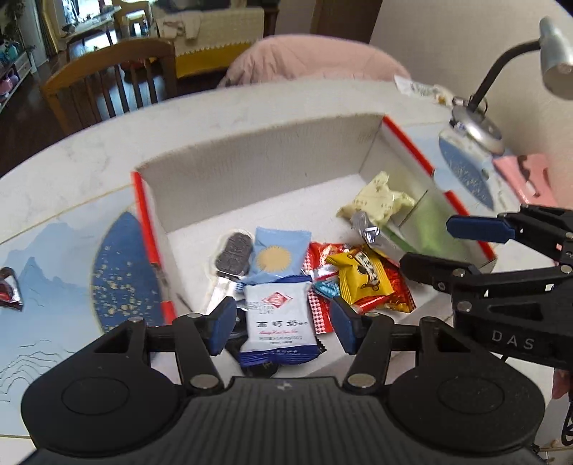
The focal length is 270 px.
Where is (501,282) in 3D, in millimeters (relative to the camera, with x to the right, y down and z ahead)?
(101, 21, 93)

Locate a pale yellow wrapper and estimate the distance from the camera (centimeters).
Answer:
(376, 200), 28.4 centimeters

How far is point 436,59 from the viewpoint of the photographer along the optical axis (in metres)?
0.67

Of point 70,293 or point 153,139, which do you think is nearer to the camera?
point 70,293

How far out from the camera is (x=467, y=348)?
0.07 meters

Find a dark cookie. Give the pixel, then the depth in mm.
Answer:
[234, 252], 276 mm

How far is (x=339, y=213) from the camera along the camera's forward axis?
1.062ft

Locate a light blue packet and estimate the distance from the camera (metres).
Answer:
(277,254), 0.273 metres

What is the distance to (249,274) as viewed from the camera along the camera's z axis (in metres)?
0.26

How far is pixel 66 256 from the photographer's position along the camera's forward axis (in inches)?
10.03

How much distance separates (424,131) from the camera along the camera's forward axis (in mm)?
465

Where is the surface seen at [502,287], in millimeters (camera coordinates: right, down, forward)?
(102, 23, 92)

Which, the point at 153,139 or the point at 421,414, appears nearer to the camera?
the point at 421,414

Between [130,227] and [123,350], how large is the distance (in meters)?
0.26

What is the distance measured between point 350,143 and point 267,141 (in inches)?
4.44

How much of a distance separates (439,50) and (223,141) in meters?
0.92

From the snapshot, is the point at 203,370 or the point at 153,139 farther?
the point at 153,139

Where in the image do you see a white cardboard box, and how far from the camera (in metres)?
(257, 168), 0.272 metres

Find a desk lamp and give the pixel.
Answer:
(480,121)

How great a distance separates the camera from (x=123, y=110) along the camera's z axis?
1.53 m

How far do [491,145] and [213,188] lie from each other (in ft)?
2.12

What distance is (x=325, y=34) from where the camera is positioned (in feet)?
5.65
